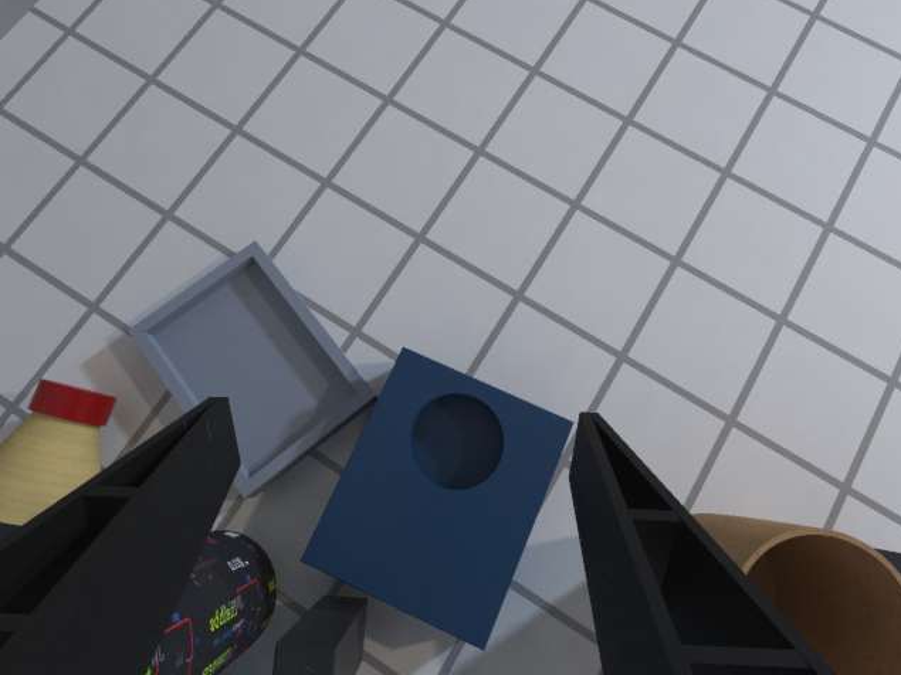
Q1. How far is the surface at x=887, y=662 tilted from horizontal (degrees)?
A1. 90

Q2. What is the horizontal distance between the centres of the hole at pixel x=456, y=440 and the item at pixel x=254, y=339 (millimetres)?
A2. 102

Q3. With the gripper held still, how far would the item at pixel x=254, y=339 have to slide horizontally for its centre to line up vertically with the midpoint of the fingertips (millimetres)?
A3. 94

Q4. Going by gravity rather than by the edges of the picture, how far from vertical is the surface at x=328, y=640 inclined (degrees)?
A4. 1

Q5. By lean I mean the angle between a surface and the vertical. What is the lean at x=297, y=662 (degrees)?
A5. 90

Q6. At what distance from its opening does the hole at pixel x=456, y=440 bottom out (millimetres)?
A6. 14

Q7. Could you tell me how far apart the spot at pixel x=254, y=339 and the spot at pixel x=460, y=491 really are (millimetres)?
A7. 124

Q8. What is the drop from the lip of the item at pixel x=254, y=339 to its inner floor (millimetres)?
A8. 8

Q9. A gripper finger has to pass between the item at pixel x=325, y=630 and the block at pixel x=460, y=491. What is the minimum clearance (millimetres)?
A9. 9

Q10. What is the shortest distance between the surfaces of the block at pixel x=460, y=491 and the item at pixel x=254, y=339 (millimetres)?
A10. 5

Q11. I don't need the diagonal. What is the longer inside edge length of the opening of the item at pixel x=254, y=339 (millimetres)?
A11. 86

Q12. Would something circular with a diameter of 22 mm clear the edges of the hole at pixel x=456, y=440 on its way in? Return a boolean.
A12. true

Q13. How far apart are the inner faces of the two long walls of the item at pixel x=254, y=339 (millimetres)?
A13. 61

